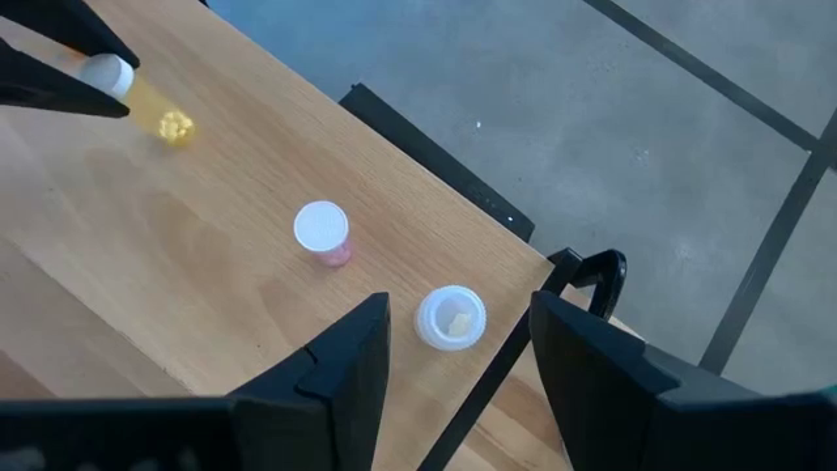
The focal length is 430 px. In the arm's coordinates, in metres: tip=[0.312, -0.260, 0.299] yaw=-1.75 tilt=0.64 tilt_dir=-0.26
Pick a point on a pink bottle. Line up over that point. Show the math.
Pink bottle: at (322, 229)
Where the gripper would land: (436, 331)
Gap right in the picture ≈ -0.057 m
Gap up in the picture ≈ 0.049 m
Picture right, in the arm's axes = (cos(yaw), sin(yaw)) = (cos(-1.75), sin(-1.75)) = (-0.178, -0.984)
Picture up, in the arm's axes = (-sin(yaw), cos(yaw)) = (0.984, -0.178)
Move = gap right × picture right + gap up × picture up = -0.057 × (-0.178, -0.984) + 0.049 × (0.984, -0.178) = (0.058, 0.047) m
Target = tip + move = (0.312, -0.260) + (0.058, 0.047) = (0.370, -0.213) m
Length of the move = √(0.058² + 0.047²) = 0.075 m
Lined up before the move (within 0.02 m)? 0.075 ≥ 0.02, so no
